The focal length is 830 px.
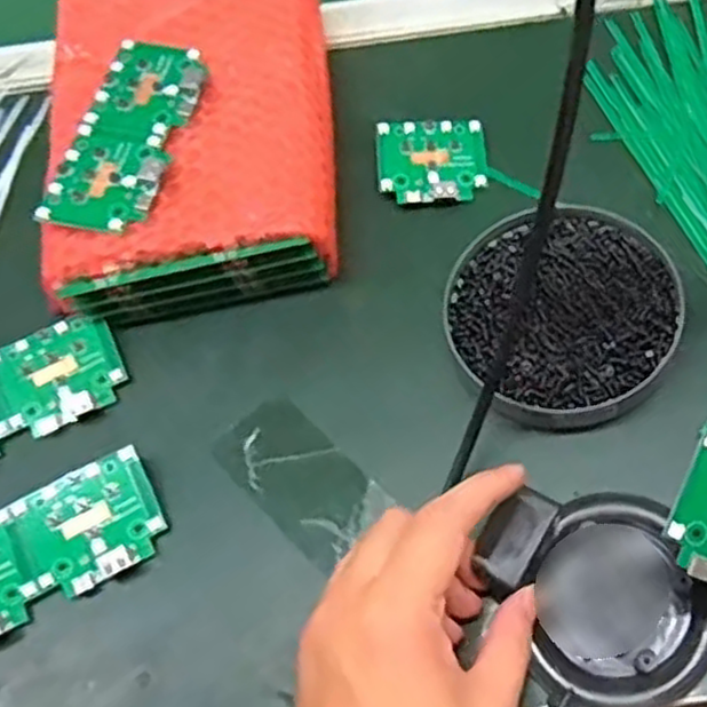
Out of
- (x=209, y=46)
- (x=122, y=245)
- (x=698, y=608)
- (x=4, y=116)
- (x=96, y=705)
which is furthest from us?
(x=4, y=116)

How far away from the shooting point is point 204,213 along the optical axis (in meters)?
0.422

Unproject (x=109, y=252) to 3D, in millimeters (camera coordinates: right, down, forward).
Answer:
(-112, -48, 428)

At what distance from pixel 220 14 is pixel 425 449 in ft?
0.891

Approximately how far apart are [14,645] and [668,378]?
320 millimetres

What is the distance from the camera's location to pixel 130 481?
41.1 cm

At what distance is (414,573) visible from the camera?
295mm

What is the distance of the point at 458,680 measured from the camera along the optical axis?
0.945 ft

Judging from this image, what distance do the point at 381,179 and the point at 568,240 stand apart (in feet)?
0.377

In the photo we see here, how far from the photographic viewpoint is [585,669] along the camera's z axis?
1.063 ft

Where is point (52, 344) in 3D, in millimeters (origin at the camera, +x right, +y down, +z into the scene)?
(-147, -4, 458)

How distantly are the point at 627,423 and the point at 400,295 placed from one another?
5.51 inches

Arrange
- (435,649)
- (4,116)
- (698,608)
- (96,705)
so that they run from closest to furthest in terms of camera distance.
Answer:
(435,649) → (698,608) → (96,705) → (4,116)

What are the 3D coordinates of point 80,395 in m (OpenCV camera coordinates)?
(-0.130, 0.021, 0.446)

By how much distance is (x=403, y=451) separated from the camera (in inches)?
15.73

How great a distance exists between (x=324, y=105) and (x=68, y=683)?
303mm

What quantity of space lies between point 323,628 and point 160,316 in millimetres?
211

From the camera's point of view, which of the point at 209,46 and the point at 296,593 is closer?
the point at 296,593

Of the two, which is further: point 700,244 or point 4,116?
point 4,116

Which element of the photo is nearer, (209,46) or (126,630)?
(126,630)

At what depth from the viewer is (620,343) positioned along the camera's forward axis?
372 millimetres

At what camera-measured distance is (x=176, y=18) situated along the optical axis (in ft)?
1.603

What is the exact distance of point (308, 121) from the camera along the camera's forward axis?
0.444 metres
